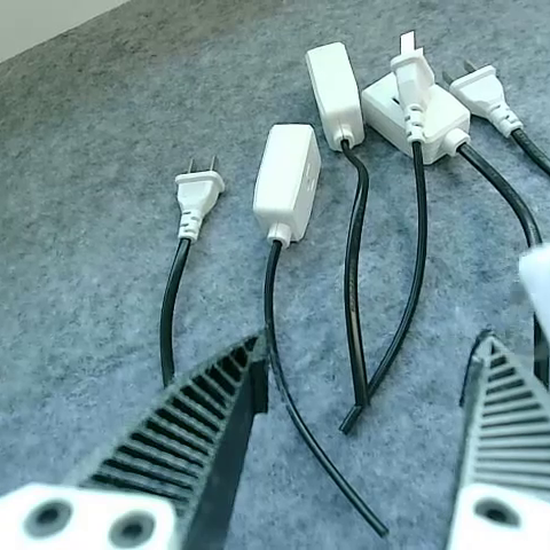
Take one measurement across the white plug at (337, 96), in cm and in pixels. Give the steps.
Actual size ~ 2.0 cm
Edge pixels: (316, 102), (358, 91)
Apparent size = sqrt((358 - 316)**2 + (102 - 91)**2) = 43 px
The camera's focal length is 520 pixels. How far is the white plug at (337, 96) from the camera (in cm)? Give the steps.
Distance from the camera = focal length * actual size / apparent size = 520 * 2.0 / 43 = 24.2 cm
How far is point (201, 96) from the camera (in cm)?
30.7
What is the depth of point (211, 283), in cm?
23.5
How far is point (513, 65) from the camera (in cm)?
26.1
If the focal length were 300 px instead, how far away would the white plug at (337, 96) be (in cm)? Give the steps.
Distance from the camera = focal length * actual size / apparent size = 300 * 2.0 / 43 = 14.0 cm
